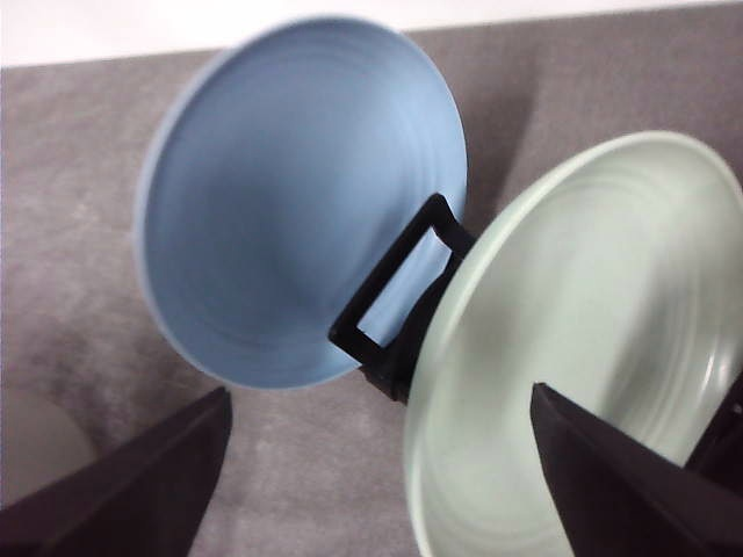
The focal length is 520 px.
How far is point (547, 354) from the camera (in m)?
0.220
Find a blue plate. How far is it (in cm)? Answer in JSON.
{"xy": [295, 159], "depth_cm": 27.6}
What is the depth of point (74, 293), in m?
0.473
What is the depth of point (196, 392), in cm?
39.1
